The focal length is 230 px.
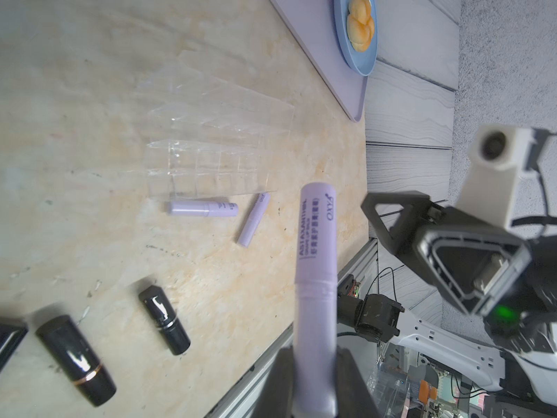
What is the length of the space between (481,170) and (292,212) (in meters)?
0.28

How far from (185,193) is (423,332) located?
474mm

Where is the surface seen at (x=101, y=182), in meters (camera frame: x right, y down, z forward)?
(-0.146, -0.020, 0.217)

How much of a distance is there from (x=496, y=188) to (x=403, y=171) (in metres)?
0.56

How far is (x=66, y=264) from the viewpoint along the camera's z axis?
0.667 ft

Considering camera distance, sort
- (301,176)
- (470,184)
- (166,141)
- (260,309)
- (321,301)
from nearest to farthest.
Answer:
(321,301)
(470,184)
(166,141)
(260,309)
(301,176)

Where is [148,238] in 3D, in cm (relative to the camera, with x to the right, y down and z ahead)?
(-12.4, 2.8, 24.5)

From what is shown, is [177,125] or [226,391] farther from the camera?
[226,391]

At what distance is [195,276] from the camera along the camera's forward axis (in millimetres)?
284

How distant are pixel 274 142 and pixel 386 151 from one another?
46.4 centimetres

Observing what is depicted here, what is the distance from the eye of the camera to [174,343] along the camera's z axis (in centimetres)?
25.1

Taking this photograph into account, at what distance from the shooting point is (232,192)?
1.034 ft

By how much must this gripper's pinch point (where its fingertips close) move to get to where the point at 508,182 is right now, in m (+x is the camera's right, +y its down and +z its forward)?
(0.160, -0.075, 0.064)

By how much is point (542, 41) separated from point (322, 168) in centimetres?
50.6

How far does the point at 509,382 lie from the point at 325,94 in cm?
58.3

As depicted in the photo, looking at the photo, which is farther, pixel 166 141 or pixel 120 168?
pixel 166 141

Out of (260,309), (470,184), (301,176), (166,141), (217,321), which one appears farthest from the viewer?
(301,176)

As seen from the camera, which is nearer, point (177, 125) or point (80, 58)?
point (80, 58)

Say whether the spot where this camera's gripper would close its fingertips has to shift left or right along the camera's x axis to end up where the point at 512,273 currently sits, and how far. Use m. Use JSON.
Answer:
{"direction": "right", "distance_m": 0.155}

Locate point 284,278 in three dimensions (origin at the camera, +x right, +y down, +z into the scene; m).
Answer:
(0.014, 0.116, 0.409)

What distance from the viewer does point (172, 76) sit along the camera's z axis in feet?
0.83

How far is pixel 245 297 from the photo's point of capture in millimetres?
344

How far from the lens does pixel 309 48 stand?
0.41 meters

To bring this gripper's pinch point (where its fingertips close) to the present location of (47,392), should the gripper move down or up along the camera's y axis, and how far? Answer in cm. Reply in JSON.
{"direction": "down", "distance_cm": 7.7}

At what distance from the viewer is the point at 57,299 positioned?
20.0 cm

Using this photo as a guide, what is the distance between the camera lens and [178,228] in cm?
26.5

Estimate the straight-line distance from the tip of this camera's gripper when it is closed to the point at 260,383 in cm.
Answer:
35.2
